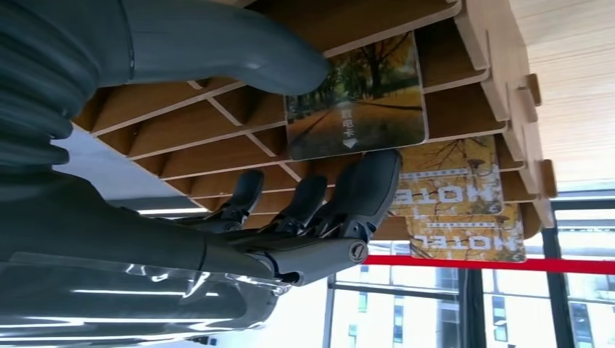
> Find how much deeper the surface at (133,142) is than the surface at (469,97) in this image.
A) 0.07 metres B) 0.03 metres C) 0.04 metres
A)
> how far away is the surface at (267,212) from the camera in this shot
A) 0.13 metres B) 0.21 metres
B)
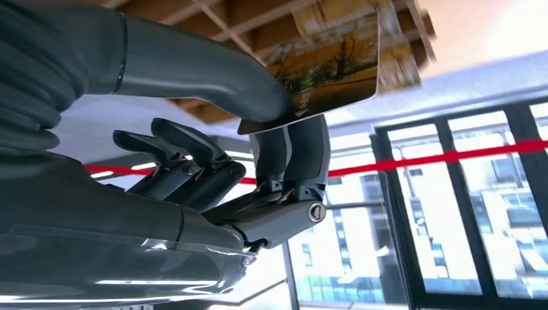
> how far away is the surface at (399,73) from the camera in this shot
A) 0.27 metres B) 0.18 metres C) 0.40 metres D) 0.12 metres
B)
